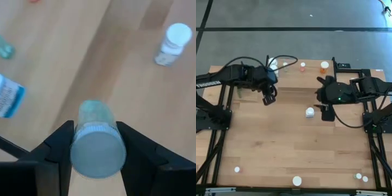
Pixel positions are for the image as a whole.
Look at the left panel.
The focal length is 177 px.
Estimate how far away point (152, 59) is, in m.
0.38
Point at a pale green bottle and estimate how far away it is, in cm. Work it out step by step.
Position in the image: (94, 135)
Edges: (73, 139), (122, 139)
Size in pixels = 122 - 73 = 49 px
Actual size ≈ 2.2 cm
Depth = focal length · actual size / size in pixels = 177 · 2.2 / 49 = 7.9 cm
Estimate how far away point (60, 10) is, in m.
0.26
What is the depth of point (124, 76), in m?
0.38
